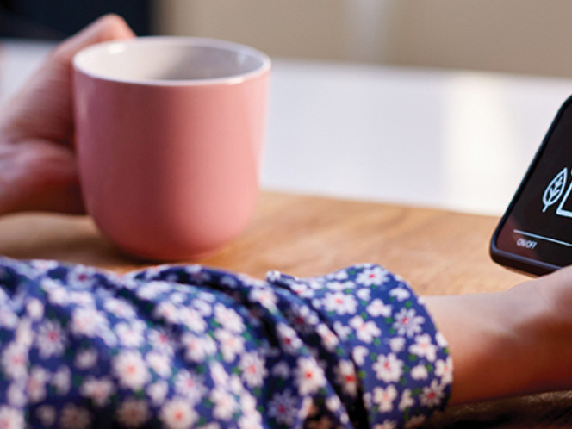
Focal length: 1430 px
[INFO] the pink ceramic mug at (170, 142) distance from lens: 25.8 inches.
[INFO] the pink ceramic mug at (170, 142) grasp width: 3.4 inches.
